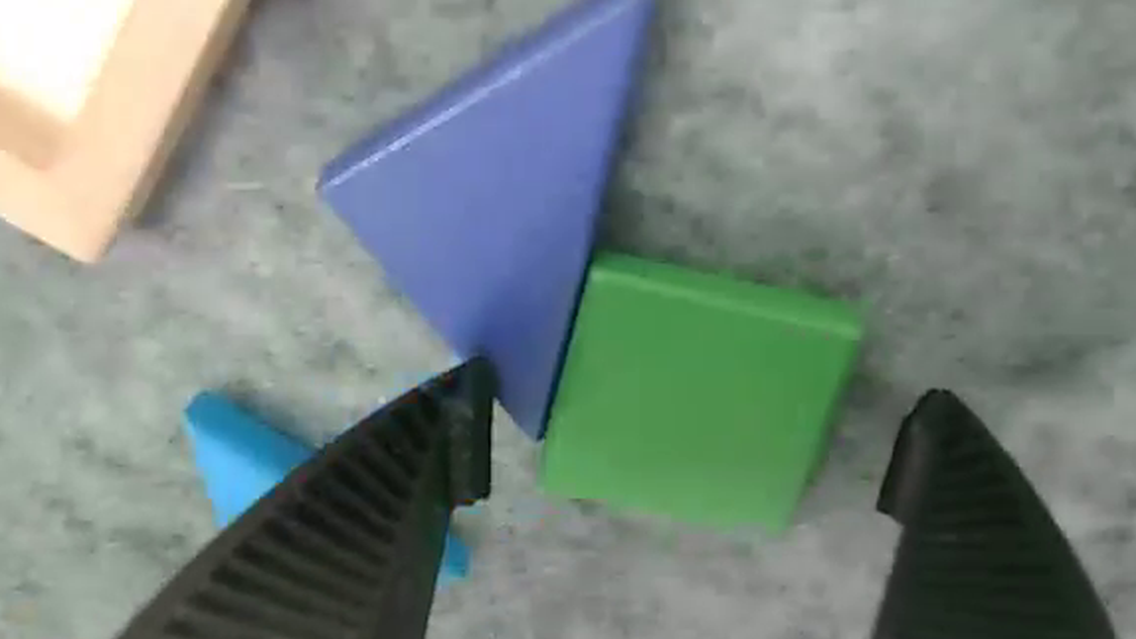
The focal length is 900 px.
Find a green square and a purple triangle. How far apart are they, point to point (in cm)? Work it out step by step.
Green square: pixel (703, 390), depth ≈ 11.1 cm
Purple triangle: pixel (495, 194), depth ≈ 10.3 cm
Difference across the image ≈ 3.5 cm
Depth difference = 11.1 − 10.3 = 0.8 cm
Straight-line distance = √(difference across the image² + depth difference²) = √(3.5² + 0.8²) = 3.6 cm
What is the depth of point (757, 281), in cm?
11.5
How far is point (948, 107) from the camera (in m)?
0.103
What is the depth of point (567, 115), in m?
0.098
